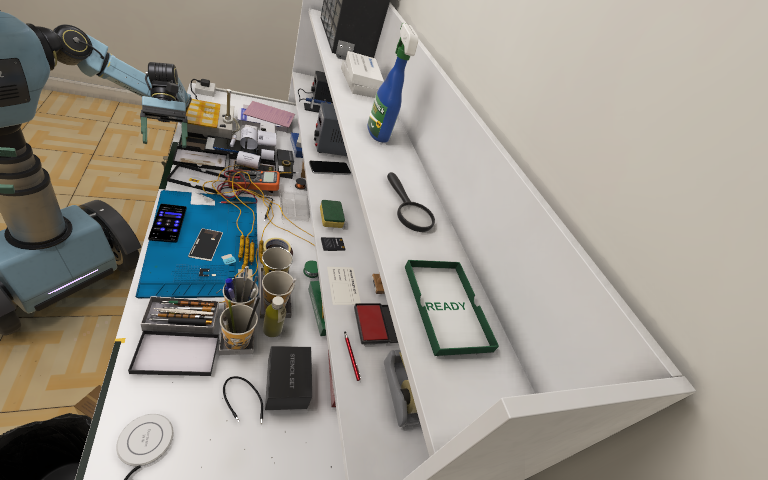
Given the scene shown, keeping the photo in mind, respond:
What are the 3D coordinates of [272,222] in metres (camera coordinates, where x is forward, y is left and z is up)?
(1.330, 0.396, 0.062)

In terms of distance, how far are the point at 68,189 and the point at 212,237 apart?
1524 mm

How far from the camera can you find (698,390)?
0.417 metres

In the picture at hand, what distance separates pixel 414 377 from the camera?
0.537 metres

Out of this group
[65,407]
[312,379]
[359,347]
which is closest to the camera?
[359,347]

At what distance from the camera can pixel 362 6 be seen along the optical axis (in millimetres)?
1288

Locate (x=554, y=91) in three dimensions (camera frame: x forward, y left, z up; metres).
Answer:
(0.637, -0.290, 0.253)

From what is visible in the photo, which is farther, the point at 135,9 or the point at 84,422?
the point at 135,9

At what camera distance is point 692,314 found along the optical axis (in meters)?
0.427

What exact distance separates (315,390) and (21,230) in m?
1.258

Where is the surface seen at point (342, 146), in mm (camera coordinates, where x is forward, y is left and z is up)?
(1426, 158, 357)

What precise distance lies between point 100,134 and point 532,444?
9.978 feet

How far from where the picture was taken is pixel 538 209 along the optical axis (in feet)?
1.971

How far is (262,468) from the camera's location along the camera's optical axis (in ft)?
2.630

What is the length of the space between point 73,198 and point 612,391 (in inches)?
101.76

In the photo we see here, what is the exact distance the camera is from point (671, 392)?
388 millimetres

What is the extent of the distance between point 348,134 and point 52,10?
2658 millimetres

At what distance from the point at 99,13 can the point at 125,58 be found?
28.1 cm

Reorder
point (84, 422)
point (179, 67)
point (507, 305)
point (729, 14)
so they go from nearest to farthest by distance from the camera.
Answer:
point (729, 14)
point (507, 305)
point (84, 422)
point (179, 67)

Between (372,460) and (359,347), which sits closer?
(372,460)

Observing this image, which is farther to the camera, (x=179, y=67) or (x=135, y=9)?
(x=179, y=67)

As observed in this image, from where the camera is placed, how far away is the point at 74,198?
6.729 feet

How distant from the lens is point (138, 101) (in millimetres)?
2809
